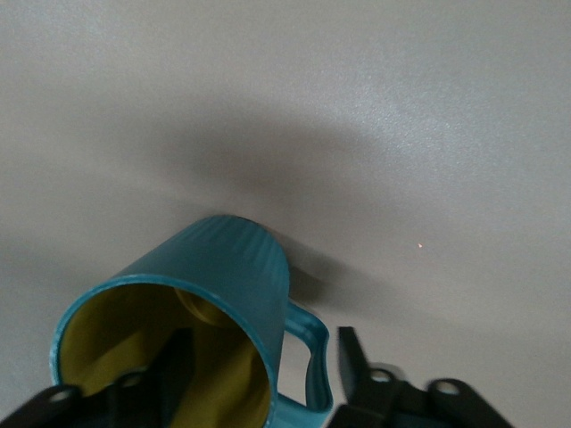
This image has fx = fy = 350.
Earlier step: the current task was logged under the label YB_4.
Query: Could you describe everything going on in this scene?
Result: A blue-green mug with a yellow inside lies on its side on a plain pale grey surface, with its handle to the right. Two black gripper fingers reach in from the bottom edge, one in front of the mug's opening and the other to the right of the handle. Soft shadows fall on the surface behind the mug.
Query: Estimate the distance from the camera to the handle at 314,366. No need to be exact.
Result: 18cm
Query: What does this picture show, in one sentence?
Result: It shows a blue-green mug with a yellow interior lying on its side on a pale grey surface, with black gripper fingers at the bottom edge.
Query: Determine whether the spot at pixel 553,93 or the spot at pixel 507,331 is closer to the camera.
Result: the spot at pixel 553,93
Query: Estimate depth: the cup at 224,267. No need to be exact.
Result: 13cm
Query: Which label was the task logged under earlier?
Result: YB_4
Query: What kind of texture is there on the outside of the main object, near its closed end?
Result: Ridges or grooves
